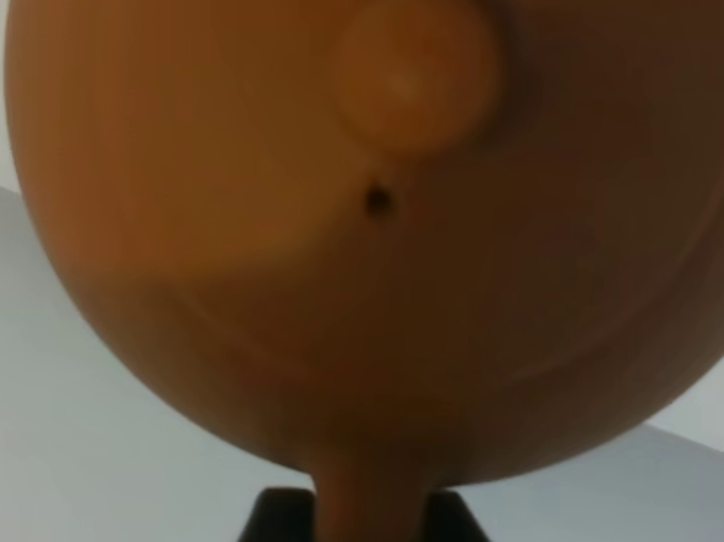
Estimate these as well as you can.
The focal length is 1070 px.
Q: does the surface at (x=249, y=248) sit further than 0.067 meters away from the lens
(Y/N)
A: Y
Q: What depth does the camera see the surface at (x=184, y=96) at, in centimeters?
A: 8.9 centimeters or so.
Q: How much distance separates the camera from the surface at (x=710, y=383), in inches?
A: Approximately 13.6 inches.
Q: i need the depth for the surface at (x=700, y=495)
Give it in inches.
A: Around 16.2 inches.
